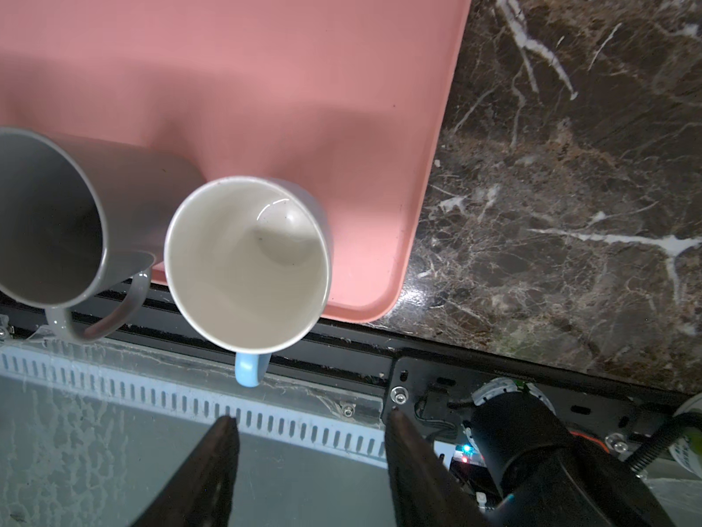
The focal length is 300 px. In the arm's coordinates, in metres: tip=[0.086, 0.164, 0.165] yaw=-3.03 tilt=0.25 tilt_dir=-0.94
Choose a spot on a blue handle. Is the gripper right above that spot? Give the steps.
Blue handle: pixel (252, 372)
Where the gripper would land: (337, 278)
Error right in the image ~ -0.043 m
Error up in the image ~ -0.025 m
Image right, in the arm's axes = (cos(yaw), sin(yaw)) = (cos(-3.03), sin(-3.03)) = (-0.994, -0.111)
Image up, in the arm's axes = (-sin(yaw), cos(yaw)) = (0.111, -0.994)
Move = error right * image right + error up * image up = -0.043 * (-0.994, -0.111) + (-0.025) * (0.111, -0.994) = (0.040, 0.030) m
Target = tip + move = (0.086, 0.164) + (0.040, 0.030) = (0.126, 0.194) m
Length of the move = sqrt(0.040**2 + 0.030**2) = 0.050 m
Lined up (within 0.02 m)? 0.050 >= 0.02, so no
